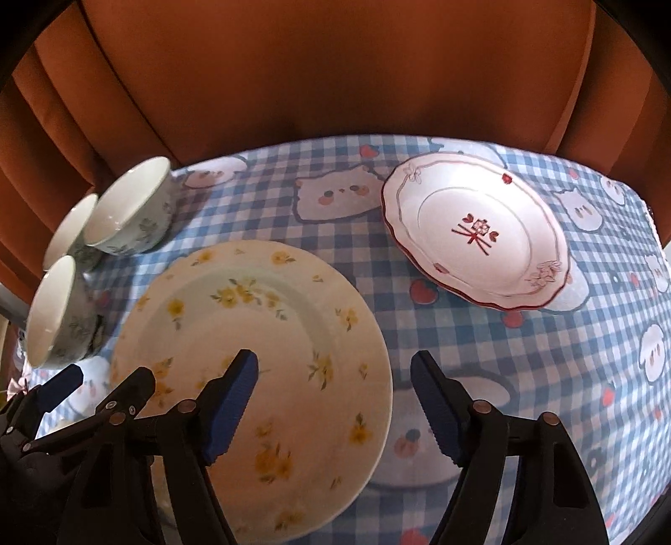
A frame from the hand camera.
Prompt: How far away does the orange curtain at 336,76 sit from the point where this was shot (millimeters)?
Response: Somewhere near 222 mm.

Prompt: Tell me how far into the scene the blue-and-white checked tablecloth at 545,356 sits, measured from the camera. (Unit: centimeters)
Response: Approximately 14.9 cm.

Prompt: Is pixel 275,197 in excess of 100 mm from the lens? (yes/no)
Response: Yes

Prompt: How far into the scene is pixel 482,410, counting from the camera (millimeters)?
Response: Approximately 68 mm.

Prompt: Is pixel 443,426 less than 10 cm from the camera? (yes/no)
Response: Yes

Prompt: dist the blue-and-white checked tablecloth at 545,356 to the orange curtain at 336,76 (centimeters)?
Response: Close to 34.9 cm.

